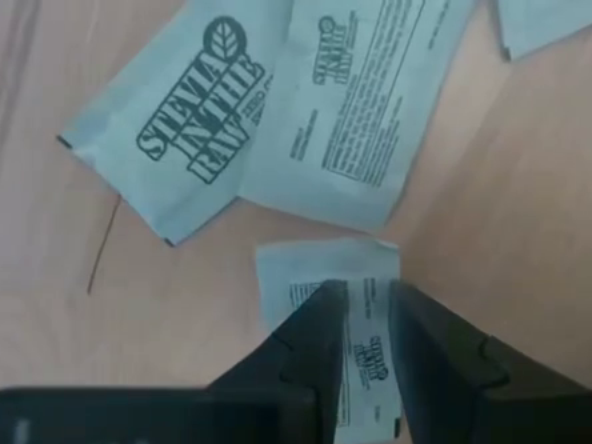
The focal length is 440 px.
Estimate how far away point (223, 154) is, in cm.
9.3
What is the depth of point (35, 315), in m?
0.105
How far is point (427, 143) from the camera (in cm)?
9.3
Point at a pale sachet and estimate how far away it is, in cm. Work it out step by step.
Location: (162, 134)
Opposite edges: (148, 44), (249, 141)
Size in pixels = sqrt((249 - 148)**2 + (141 - 44)**2) = 140 px
Actual size ~ 2.7 cm
Depth = focal length * actual size / size in pixels = 440 * 2.7 / 140 = 8.5 cm
